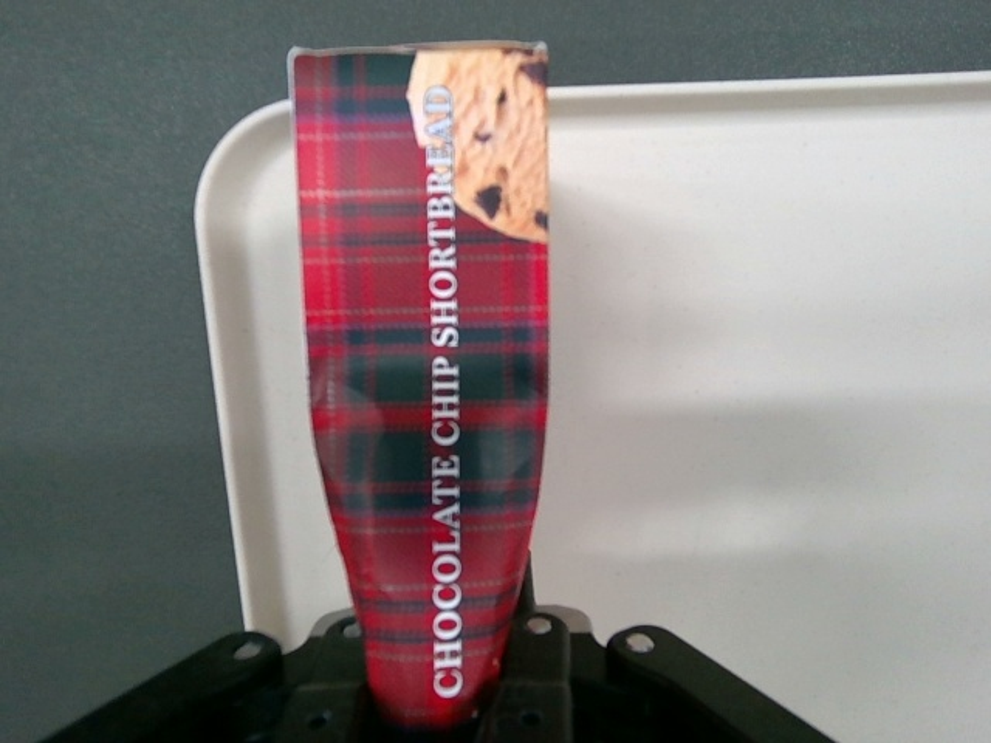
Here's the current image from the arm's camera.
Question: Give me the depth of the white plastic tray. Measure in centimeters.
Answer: 19.1 centimeters

